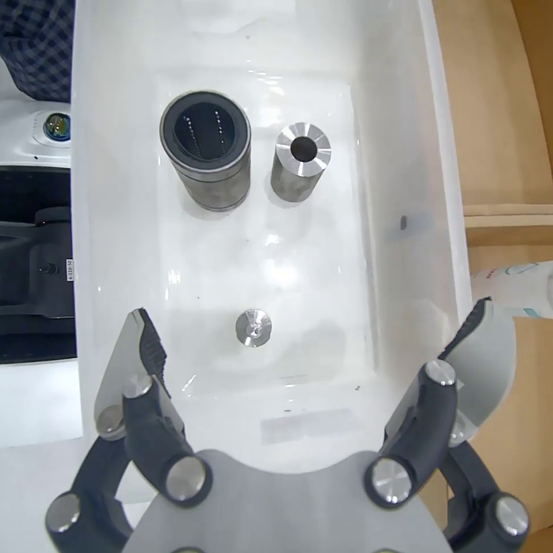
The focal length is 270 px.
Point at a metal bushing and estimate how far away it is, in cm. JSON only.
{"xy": [204, 129], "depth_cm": 17.0}
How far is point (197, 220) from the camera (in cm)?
21.5
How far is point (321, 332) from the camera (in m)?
0.23
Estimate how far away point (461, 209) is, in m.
0.15
